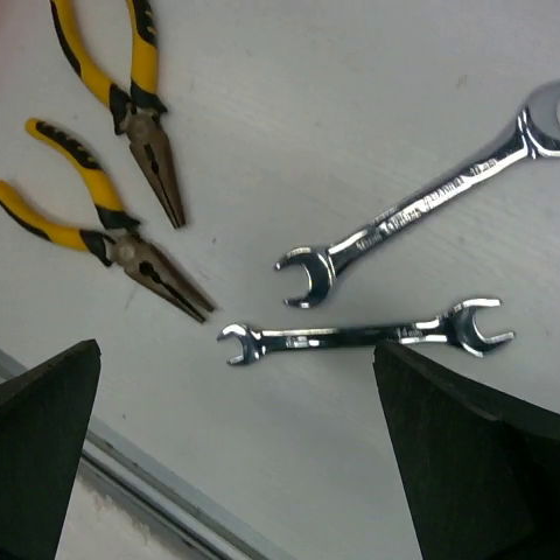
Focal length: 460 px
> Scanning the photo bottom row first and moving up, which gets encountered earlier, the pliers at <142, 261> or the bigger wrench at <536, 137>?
the pliers
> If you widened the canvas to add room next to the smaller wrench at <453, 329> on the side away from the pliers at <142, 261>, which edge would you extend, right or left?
right
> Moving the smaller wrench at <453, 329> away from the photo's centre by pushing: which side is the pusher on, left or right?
left
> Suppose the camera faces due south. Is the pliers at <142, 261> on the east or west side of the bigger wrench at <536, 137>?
east
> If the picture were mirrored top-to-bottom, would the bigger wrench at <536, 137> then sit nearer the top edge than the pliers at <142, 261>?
no
